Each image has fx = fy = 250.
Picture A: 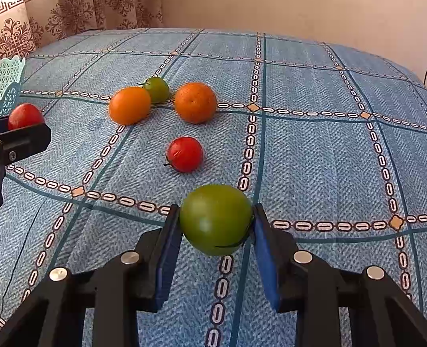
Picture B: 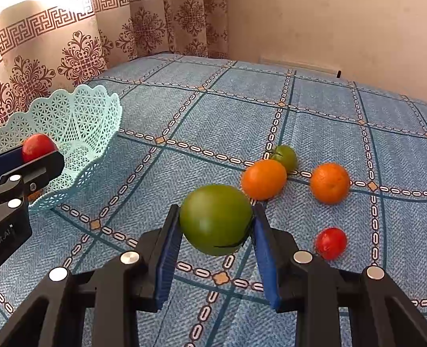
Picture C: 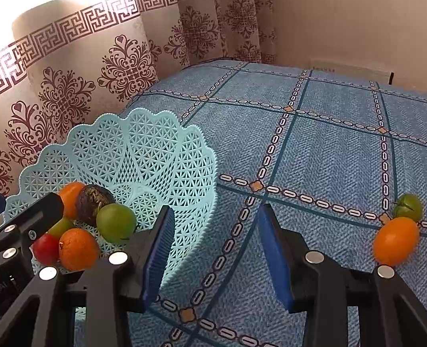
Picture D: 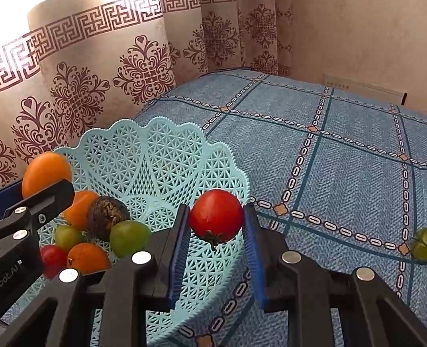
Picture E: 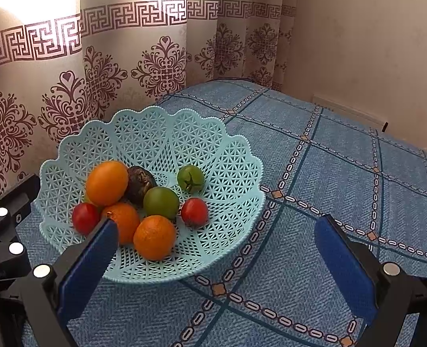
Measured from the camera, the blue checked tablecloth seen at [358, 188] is 287 millimeters away.
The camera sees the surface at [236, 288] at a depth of 193 millimeters.
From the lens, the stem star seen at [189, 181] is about 250 millimeters away.
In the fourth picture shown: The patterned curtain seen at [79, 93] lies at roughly 363 millimeters from the camera.
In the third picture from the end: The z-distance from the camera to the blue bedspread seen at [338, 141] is 248 millimeters.
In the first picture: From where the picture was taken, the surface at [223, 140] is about 216 millimeters away.
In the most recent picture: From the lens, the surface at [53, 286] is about 62 millimeters away.
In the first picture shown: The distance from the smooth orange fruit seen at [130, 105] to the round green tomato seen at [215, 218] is 160 millimeters.
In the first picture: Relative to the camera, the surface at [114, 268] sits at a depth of 73 millimeters.
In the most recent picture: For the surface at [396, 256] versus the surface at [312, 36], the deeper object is the surface at [312, 36].
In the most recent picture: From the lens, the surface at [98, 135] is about 267 millimeters away.
